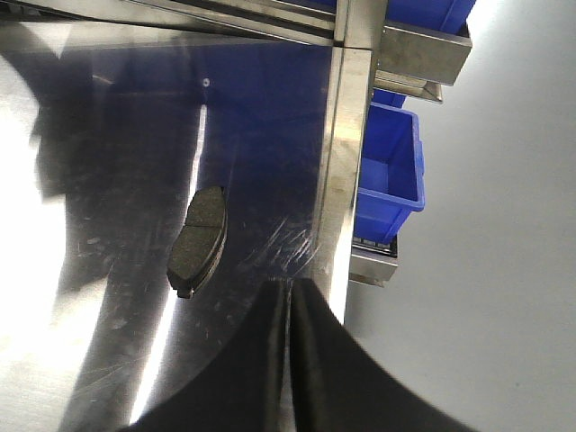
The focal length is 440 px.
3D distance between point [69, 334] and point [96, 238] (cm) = 8.7
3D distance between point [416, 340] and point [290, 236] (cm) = 90.9
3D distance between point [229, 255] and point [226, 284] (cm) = 2.9
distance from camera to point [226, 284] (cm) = 35.3
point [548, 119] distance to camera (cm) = 182.6
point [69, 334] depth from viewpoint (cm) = 32.1
